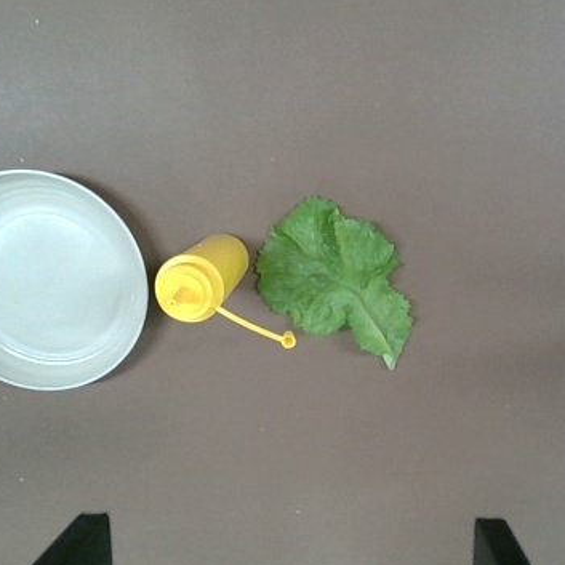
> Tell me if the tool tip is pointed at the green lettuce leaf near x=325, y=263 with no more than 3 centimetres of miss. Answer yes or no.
No
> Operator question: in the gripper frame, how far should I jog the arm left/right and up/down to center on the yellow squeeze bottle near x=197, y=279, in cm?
left: 8.0, up: 4.9
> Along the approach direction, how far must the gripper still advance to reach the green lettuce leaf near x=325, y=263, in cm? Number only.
39.1
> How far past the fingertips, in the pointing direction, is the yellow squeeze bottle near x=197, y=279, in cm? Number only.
25.5
